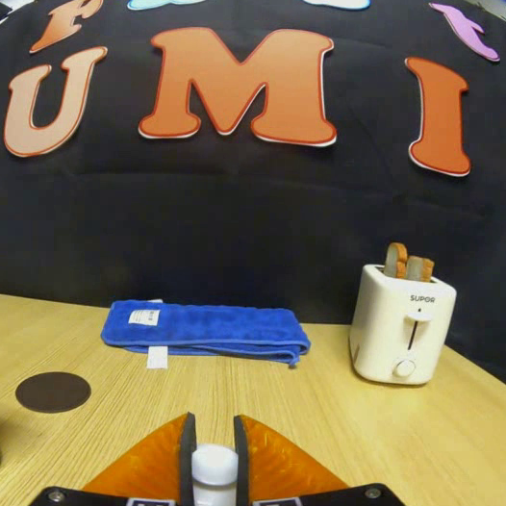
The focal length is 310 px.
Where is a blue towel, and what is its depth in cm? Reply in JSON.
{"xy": [201, 330], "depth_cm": 54.6}
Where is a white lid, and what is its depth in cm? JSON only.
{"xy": [214, 460], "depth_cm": 10.4}
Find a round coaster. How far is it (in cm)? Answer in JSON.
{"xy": [51, 392], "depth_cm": 33.1}
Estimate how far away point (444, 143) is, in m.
0.480
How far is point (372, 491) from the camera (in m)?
0.063
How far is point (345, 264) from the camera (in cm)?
60.5
